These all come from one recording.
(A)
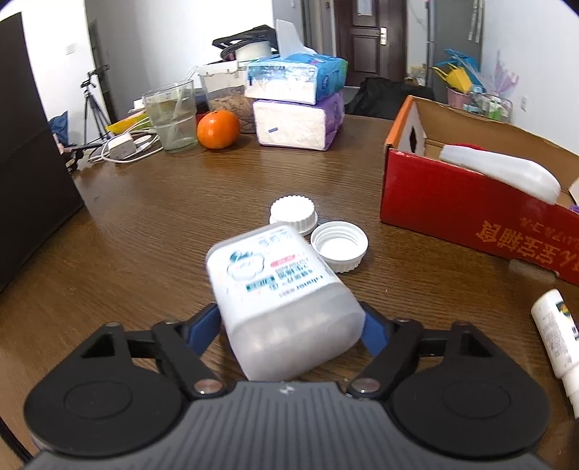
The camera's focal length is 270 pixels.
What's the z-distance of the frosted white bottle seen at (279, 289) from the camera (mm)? Approximately 122 mm.
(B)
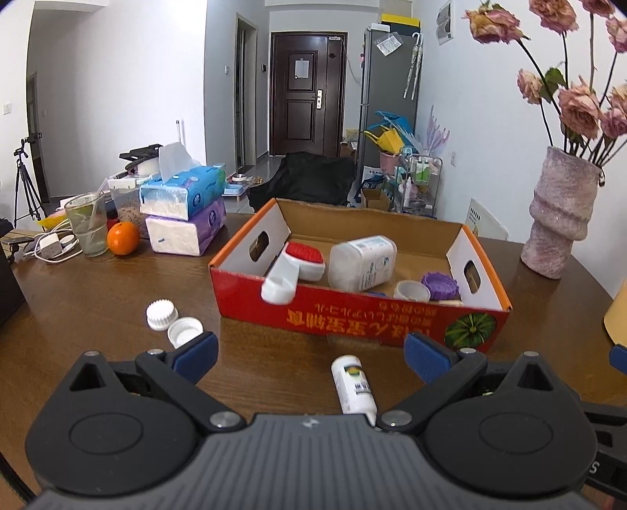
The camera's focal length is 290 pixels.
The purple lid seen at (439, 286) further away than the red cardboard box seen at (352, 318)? Yes.
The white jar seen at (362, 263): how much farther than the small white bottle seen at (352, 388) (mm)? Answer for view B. The white jar seen at (362, 263) sits 125 mm further back.
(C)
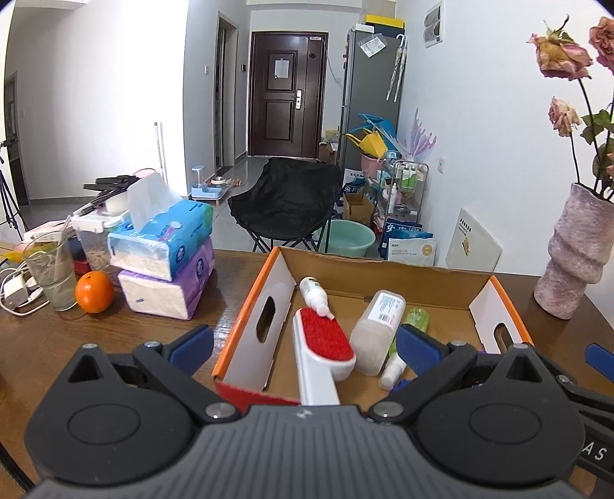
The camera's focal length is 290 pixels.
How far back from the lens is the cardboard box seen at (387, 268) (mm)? The camera is 391 mm from the cardboard box seen at (387, 268).
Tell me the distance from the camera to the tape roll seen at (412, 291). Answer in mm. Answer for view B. Approximately 371 mm.
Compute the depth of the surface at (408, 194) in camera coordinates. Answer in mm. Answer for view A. Estimated at 194 mm.
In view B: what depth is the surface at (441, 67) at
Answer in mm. Looks like 1718 mm.
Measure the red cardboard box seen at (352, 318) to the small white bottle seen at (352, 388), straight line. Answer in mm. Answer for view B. I'd say 82 mm.
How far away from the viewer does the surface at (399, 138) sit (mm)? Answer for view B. Looks like 2345 mm.
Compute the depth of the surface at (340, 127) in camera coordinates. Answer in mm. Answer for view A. About 414 mm.
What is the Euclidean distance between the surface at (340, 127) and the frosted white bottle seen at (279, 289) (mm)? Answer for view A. Straight line: 370 mm.
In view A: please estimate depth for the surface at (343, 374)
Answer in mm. 137 mm or so.
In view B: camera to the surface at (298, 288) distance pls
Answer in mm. Somewhere near 287 mm.
